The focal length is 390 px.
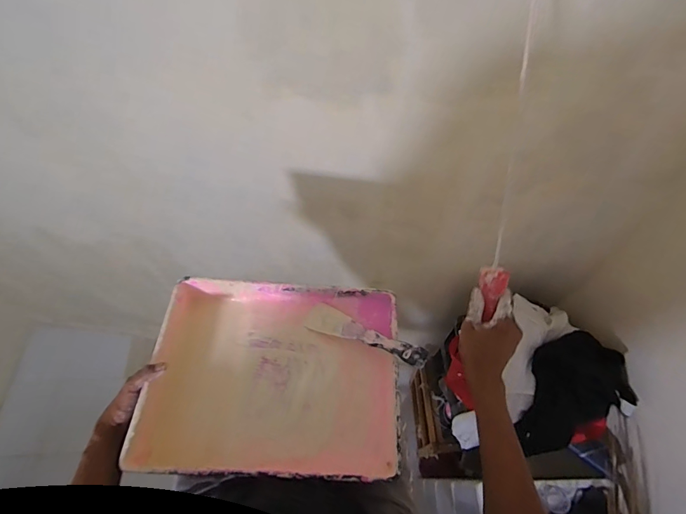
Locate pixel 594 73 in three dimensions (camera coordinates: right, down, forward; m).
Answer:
(0.425, -0.311, 0.665)

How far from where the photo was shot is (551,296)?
4.297 ft

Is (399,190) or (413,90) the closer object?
(413,90)

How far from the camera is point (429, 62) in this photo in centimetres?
66.9

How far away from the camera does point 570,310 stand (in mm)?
1270

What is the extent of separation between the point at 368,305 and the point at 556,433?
2.622 ft

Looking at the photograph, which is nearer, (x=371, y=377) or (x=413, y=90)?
(x=371, y=377)

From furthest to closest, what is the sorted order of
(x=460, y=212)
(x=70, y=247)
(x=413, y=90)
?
(x=70, y=247) → (x=460, y=212) → (x=413, y=90)

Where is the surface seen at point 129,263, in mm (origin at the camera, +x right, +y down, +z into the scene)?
(-1080, 30, 1989)

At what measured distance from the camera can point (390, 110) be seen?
0.78m

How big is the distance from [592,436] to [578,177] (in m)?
0.71

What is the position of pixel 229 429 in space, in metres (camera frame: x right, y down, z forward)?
(-0.166, 0.252, 0.576)

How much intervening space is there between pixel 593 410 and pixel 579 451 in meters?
0.18

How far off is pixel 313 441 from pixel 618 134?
2.621 feet

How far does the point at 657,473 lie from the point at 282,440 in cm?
103.1

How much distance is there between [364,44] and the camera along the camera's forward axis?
2.184ft

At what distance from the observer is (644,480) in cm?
103.3

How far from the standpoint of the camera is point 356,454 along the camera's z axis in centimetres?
54.2

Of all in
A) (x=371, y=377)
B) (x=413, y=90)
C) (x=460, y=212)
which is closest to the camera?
(x=371, y=377)

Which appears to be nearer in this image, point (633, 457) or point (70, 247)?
point (633, 457)

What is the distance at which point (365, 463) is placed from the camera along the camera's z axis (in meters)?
0.54

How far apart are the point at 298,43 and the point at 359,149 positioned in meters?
0.28

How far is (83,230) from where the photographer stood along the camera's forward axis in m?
1.81
